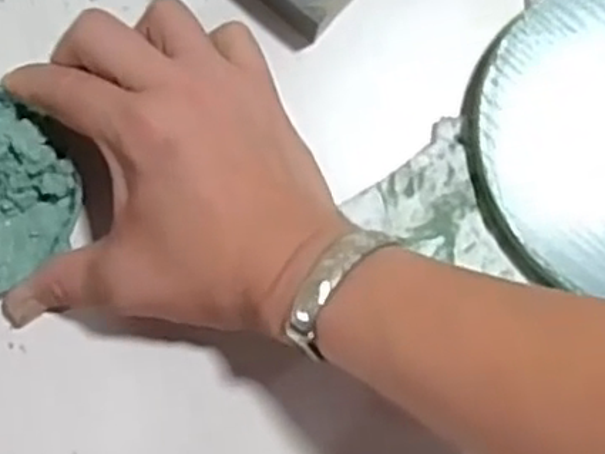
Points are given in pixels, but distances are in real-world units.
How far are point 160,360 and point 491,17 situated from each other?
19.9 cm

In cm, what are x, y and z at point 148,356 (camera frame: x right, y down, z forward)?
(-6.0, 5.0, 33.9)

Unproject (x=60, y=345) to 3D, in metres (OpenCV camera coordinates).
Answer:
(-0.094, 0.046, 0.335)

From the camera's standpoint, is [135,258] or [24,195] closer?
[135,258]

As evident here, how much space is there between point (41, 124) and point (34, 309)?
0.071 meters

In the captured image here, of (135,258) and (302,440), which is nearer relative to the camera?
(135,258)

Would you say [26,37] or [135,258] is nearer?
[135,258]

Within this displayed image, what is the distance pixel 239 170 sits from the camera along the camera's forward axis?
303 millimetres

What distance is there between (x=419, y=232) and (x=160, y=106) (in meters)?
0.118

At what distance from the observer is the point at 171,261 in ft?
0.980

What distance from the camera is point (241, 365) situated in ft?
1.127

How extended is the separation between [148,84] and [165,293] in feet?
0.245

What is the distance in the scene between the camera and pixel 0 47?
342mm

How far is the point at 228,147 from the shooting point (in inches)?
11.95

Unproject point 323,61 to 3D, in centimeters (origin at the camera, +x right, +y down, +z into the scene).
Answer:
(0.9, -6.9, 36.3)

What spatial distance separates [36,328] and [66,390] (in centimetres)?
2.7

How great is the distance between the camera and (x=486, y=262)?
0.354 m

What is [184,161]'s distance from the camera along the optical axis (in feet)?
0.969

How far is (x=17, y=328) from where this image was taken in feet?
1.092

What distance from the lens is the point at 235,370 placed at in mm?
343
